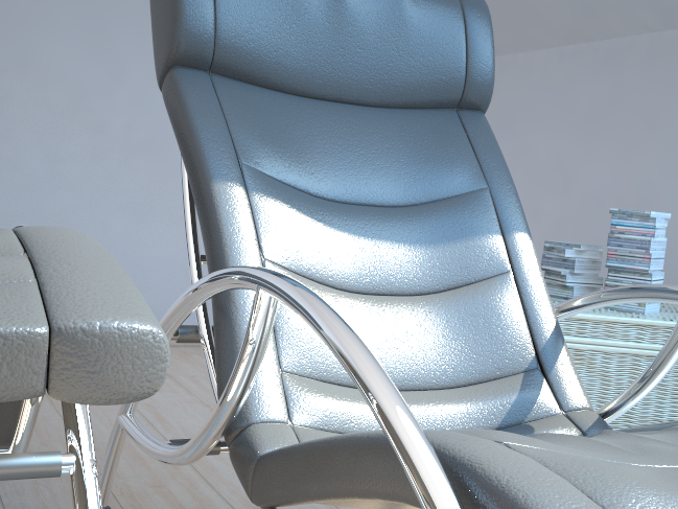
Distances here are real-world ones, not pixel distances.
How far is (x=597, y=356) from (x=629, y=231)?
397 millimetres

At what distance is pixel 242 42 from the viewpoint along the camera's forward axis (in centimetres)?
180

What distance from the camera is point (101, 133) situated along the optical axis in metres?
4.08

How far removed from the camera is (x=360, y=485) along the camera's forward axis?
992 mm

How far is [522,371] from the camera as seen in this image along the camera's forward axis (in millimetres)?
1682

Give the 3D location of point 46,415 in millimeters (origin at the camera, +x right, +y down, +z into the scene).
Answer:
(-914, 505, 2924)

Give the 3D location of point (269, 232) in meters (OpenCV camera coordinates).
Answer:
(-0.12, -0.04, 1.60)

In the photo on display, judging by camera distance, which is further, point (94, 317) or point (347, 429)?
point (347, 429)

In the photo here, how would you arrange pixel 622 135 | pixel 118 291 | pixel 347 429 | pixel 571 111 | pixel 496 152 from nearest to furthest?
pixel 118 291, pixel 347 429, pixel 496 152, pixel 622 135, pixel 571 111

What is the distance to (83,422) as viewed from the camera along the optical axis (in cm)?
116

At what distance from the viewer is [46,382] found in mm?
576

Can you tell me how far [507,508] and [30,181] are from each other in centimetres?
355

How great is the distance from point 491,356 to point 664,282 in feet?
6.76

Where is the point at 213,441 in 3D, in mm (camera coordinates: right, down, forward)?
(-183, 274, 1355)

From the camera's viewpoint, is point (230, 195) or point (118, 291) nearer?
point (118, 291)

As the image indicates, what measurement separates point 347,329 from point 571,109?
3.31 meters

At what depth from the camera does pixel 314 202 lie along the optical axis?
1717 millimetres

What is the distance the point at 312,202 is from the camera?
67.4 inches

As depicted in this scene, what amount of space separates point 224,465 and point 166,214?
1.91 meters

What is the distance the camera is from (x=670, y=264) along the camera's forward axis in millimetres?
3475

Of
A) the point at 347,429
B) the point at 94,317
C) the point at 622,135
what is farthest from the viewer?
the point at 622,135

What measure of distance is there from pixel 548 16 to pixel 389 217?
2506 mm

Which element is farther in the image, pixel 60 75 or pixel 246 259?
pixel 60 75
